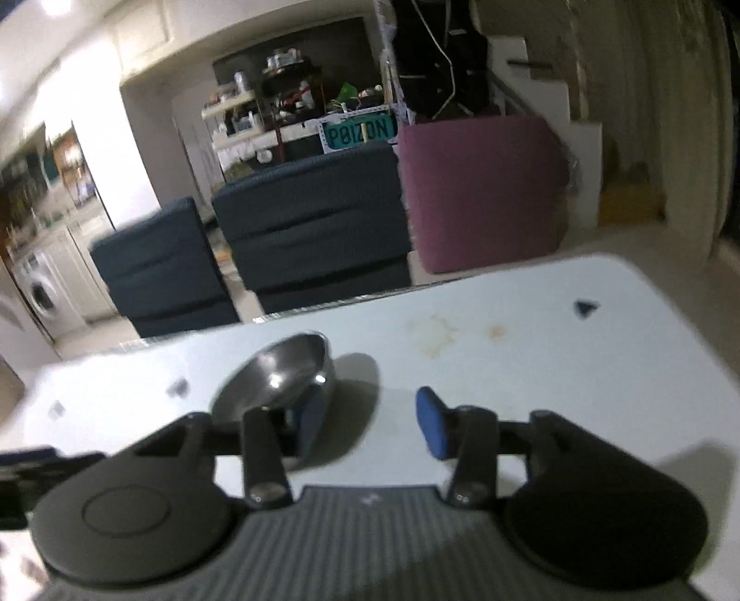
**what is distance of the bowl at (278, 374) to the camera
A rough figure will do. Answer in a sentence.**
In this image, the depth of the bowl at (278, 374) is roughly 26 centimetres.

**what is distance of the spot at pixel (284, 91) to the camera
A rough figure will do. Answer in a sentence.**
In this image, the depth of the spot at pixel (284, 91) is roughly 152 centimetres.

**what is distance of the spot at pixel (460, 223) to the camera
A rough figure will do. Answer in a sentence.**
In this image, the depth of the spot at pixel (460, 223) is roughly 154 centimetres.

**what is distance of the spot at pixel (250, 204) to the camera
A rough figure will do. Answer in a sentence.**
In this image, the depth of the spot at pixel (250, 204) is roughly 63 centimetres.

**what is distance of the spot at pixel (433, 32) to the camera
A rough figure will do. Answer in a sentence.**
In this image, the depth of the spot at pixel (433, 32) is roughly 114 centimetres.

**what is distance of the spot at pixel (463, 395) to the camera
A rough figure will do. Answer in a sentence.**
In this image, the depth of the spot at pixel (463, 395) is roughly 25 centimetres.

